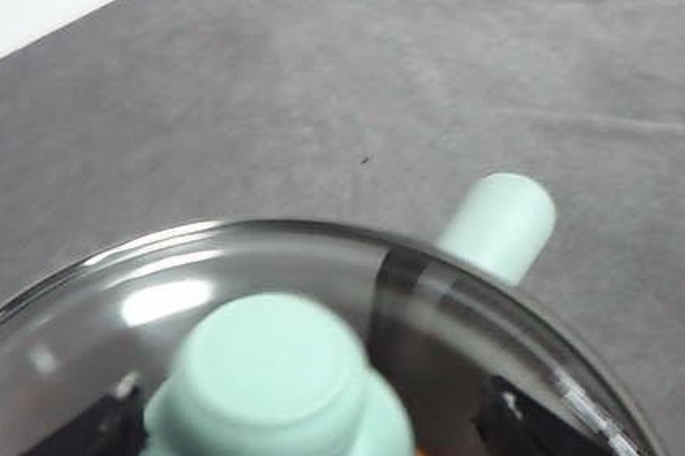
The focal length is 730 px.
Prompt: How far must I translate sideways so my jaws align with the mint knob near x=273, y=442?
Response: 0.7 cm left.

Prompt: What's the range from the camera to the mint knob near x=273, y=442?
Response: 10.6 cm.

